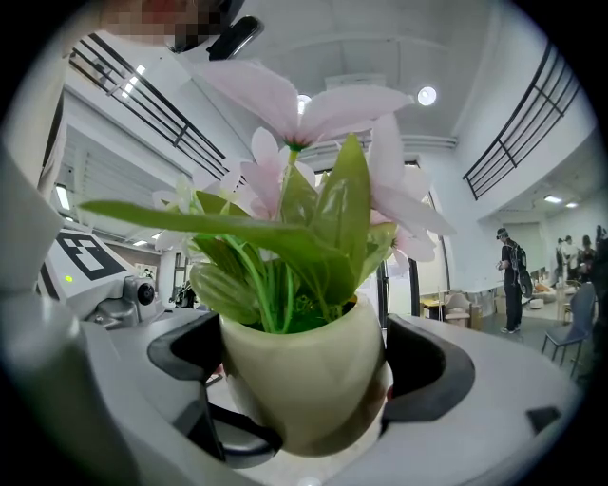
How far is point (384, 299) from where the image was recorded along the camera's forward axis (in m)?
2.860

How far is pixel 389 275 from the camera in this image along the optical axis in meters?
2.964

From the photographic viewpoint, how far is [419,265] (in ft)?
9.208

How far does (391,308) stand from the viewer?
2.769 meters

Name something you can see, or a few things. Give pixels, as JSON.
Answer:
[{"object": "pot", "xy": [305, 380]}]

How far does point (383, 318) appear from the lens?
2.748 metres

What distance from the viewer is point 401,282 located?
2853mm

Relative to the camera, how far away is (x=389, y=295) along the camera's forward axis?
2.857 meters

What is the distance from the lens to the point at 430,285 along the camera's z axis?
2608 mm
